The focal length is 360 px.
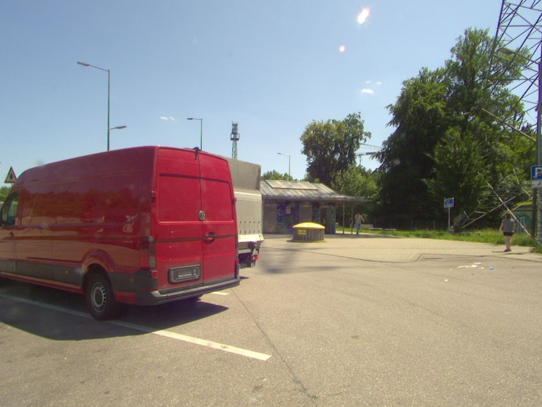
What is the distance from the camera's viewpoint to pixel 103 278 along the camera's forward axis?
523 cm

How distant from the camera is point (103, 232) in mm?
5323

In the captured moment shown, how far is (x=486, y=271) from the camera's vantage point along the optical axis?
10710mm

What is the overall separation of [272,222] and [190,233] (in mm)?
23864

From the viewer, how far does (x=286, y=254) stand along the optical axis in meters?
15.5

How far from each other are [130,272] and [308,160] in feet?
214

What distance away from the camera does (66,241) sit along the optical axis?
591cm

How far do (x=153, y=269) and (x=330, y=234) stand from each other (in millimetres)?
24819

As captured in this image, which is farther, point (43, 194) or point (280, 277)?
point (280, 277)

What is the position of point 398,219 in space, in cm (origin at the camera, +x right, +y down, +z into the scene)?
(1949, 245, 5588)

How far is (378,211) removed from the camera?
6054cm

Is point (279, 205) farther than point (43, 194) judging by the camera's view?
Yes

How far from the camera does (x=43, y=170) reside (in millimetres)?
6817

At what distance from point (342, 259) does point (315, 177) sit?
168ft

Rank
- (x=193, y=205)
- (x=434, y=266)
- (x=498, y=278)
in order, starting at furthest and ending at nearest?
1. (x=434, y=266)
2. (x=498, y=278)
3. (x=193, y=205)

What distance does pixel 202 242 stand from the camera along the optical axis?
18.0 ft

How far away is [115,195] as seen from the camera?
208 inches

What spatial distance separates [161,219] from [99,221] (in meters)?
1.26

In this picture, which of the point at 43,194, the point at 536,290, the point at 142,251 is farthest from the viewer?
the point at 536,290

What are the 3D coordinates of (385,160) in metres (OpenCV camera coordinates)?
(17.71, -6.40, 56.70)

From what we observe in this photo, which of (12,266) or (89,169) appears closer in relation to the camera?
(89,169)

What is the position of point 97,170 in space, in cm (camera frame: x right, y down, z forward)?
(-276, -50, 567)

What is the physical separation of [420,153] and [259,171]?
4513 centimetres
